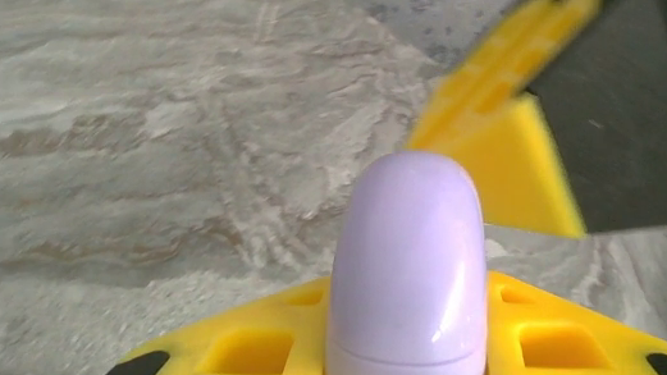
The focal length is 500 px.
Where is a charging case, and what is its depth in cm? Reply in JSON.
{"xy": [405, 278], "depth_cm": 5.7}
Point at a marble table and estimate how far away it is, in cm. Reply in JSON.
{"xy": [136, 100], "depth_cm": 41.3}
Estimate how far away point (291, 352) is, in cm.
6.2
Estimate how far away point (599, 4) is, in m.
0.11
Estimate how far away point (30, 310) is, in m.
0.27
